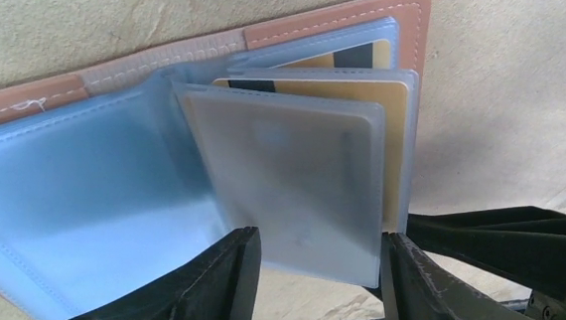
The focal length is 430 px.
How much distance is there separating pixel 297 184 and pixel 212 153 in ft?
0.090

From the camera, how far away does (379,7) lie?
133mm

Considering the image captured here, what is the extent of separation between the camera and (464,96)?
17.2cm

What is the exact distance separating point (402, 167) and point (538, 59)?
0.315ft

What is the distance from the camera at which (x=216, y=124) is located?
0.124 meters

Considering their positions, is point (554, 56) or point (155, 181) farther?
point (554, 56)

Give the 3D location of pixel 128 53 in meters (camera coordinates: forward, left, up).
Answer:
(0.120, 0.040, 0.028)

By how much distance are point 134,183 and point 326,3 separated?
0.083m

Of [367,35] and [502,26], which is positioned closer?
[367,35]

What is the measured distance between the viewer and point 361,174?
0.393 feet

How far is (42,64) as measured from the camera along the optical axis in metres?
0.116

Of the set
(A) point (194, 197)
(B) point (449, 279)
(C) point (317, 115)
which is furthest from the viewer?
(A) point (194, 197)

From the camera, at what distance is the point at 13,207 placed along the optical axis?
0.453 ft

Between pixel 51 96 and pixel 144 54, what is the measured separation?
0.027 m

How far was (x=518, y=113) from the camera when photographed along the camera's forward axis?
19.3 cm

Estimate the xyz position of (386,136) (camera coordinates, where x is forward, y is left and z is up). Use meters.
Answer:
(0.121, -0.030, 0.007)

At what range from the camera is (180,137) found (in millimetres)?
140

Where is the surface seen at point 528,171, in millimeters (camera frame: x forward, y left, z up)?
(231, -142, -7)

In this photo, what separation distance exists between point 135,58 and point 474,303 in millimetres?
103

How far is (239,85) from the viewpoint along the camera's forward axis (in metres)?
0.121

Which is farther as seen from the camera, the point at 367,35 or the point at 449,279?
the point at 367,35

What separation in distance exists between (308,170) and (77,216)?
0.258ft

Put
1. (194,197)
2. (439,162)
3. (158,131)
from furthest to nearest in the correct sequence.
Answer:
1. (439,162)
2. (194,197)
3. (158,131)
